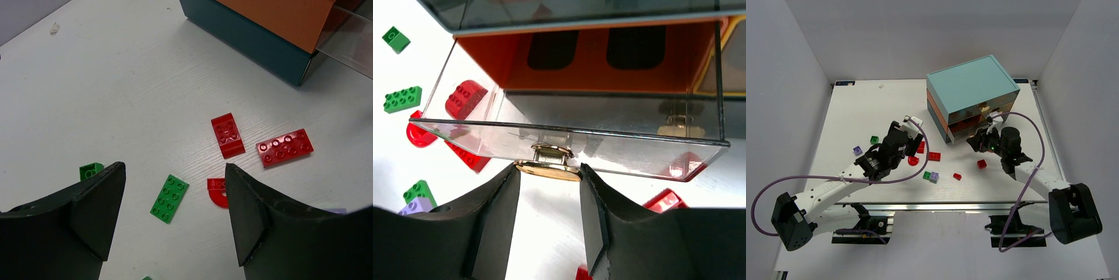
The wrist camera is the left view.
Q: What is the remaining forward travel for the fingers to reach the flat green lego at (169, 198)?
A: 6.5 cm
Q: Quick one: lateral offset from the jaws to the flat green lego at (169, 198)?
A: Left 1.4 cm
